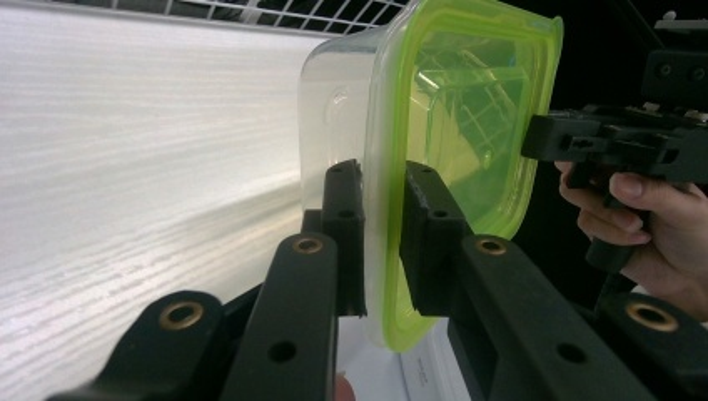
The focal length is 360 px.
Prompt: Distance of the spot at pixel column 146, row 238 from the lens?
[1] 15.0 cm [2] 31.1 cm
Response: 2

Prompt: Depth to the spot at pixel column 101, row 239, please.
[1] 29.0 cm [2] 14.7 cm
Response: 1

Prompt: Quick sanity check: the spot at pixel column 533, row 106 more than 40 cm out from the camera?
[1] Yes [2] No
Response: 2

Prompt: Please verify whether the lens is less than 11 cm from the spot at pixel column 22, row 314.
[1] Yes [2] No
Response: 2

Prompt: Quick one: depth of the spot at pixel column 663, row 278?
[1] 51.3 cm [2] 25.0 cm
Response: 2

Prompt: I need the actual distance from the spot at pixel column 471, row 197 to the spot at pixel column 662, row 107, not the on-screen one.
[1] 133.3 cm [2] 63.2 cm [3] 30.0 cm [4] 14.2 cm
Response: 4

